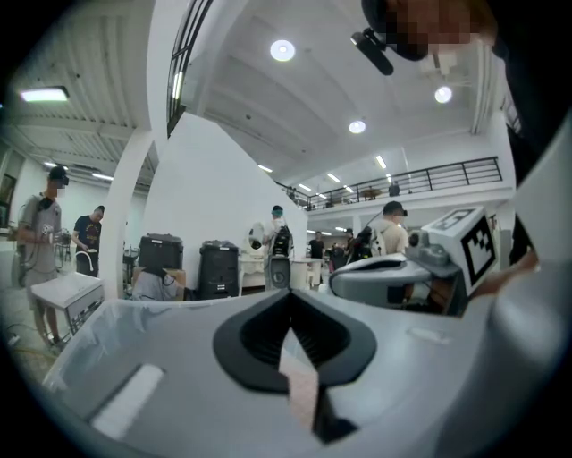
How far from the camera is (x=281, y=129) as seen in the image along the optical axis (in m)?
5.650

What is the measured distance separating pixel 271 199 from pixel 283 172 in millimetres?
6065

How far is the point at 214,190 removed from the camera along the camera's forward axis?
2493mm

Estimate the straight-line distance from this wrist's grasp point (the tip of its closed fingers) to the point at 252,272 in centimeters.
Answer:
269.4

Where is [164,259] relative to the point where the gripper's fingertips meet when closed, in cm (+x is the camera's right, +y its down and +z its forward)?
(-158.6, 40.6, 123.5)

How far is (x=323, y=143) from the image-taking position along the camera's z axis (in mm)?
6147

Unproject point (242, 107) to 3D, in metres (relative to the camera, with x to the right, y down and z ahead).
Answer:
(-1.893, -4.957, 4.535)

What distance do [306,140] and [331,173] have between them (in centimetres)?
294.3

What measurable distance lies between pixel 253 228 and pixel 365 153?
21.759 ft

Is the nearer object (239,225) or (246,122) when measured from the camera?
(239,225)

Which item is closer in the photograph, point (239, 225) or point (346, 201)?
point (239, 225)

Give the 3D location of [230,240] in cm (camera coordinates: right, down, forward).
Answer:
(-118.5, 33.5, 267.1)

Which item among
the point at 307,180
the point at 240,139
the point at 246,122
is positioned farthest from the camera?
the point at 307,180

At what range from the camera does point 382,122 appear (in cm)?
419.1

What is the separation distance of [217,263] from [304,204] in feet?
20.877

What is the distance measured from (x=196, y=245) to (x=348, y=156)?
7.553 metres

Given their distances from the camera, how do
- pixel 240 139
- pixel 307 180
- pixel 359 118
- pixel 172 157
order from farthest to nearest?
pixel 307 180
pixel 240 139
pixel 359 118
pixel 172 157

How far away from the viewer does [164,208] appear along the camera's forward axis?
1859mm

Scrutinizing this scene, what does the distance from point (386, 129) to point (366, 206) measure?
12.270ft

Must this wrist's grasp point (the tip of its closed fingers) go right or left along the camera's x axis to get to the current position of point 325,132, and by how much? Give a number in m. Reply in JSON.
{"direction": "right", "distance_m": 1.806}

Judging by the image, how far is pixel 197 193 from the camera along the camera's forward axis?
89.63 inches

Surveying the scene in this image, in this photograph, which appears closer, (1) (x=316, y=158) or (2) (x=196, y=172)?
(2) (x=196, y=172)

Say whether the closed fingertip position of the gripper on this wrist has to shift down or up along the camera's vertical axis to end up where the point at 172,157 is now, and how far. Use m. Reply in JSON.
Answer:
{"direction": "up", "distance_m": 1.308}

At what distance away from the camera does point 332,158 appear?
271.29 inches

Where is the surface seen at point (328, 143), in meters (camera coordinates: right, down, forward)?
(2.085, -4.073, 6.079)

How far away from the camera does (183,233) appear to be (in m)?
2.055

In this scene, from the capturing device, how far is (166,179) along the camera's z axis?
1.890 m
